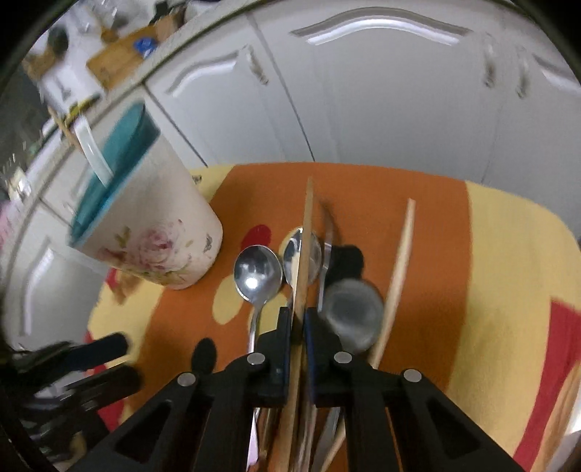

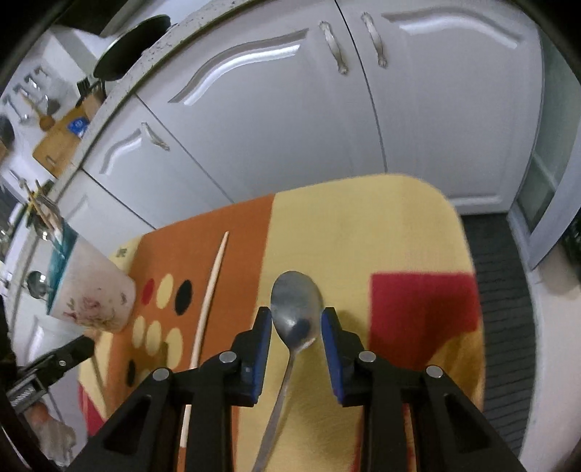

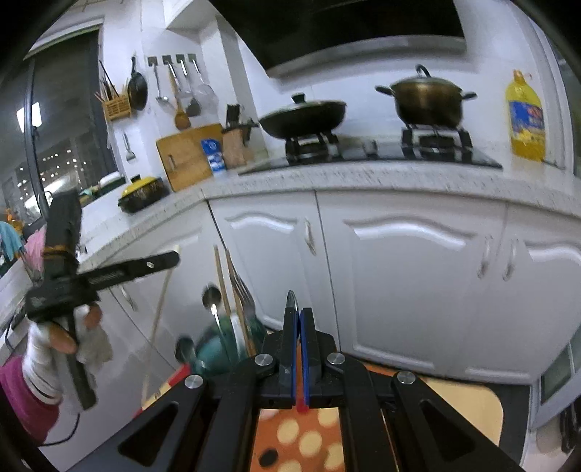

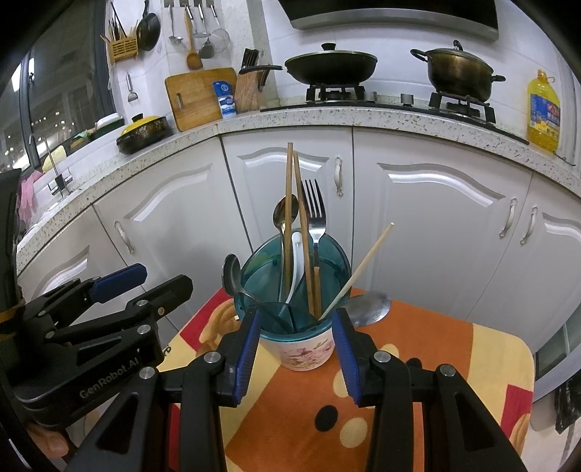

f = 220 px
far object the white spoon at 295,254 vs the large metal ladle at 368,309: the white spoon
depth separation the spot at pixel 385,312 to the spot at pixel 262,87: 67.3 cm
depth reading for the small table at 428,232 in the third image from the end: 13.6 cm
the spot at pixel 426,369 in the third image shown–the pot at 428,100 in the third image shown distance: 86.6 cm
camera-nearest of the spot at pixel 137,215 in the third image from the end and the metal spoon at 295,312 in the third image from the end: the metal spoon at 295,312 in the third image from the end
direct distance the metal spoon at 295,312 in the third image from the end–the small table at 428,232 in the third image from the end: 10.6 cm
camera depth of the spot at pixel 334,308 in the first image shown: 13.6 cm
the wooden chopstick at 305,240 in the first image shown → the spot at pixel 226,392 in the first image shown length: 10.5 cm
